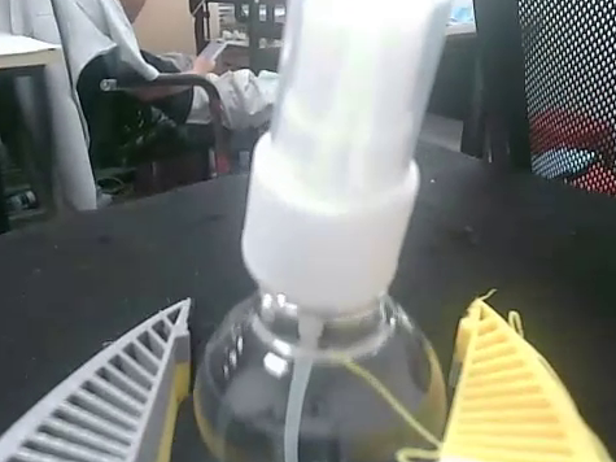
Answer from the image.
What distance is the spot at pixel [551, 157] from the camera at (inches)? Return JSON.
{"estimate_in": 18}
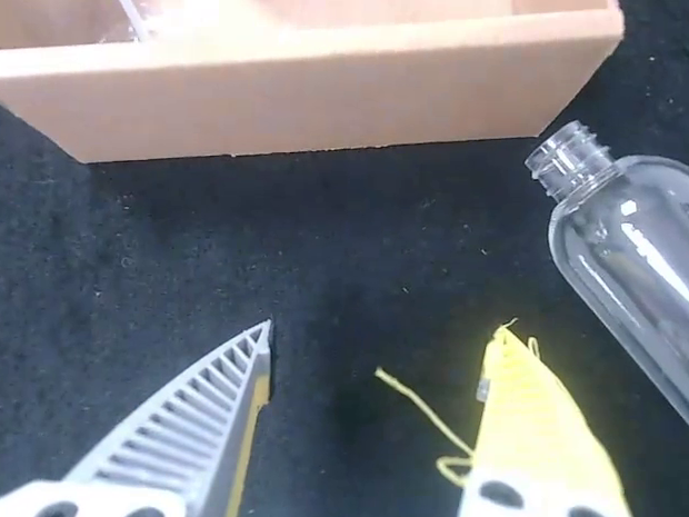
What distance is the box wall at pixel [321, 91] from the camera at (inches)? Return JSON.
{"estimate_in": 5}
